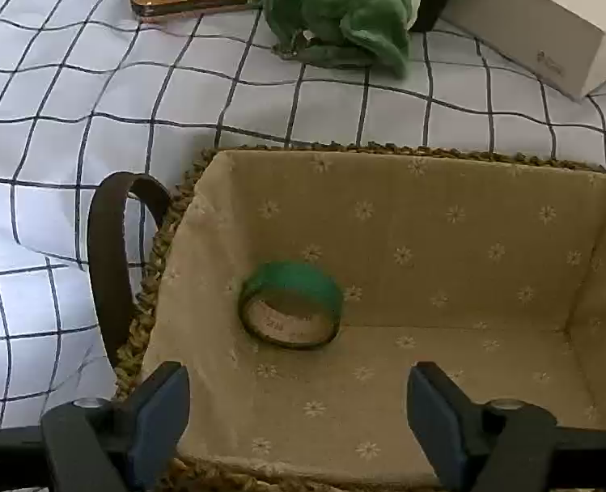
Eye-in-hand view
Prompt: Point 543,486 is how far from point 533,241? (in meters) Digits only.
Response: 0.24

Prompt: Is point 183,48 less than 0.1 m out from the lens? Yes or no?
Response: No

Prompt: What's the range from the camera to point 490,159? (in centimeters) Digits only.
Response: 29

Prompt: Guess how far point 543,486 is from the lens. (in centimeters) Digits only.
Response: 7

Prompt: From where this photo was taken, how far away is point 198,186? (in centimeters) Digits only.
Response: 26

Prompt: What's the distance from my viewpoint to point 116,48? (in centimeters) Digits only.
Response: 32

